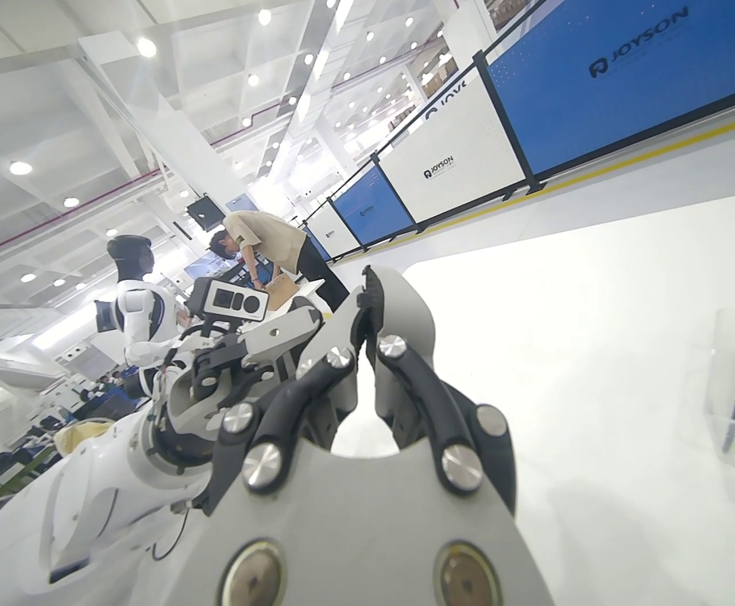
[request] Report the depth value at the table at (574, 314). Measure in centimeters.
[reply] Maybe 29.9 centimeters.
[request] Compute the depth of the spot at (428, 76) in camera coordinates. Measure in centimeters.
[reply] 561.8 centimeters, roughly.
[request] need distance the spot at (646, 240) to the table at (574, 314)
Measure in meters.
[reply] Estimated: 0.136 meters.
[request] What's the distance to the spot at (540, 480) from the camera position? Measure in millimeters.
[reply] 201 millimeters, roughly.
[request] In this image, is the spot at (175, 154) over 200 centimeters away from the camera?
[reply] yes
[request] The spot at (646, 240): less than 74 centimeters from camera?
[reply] yes
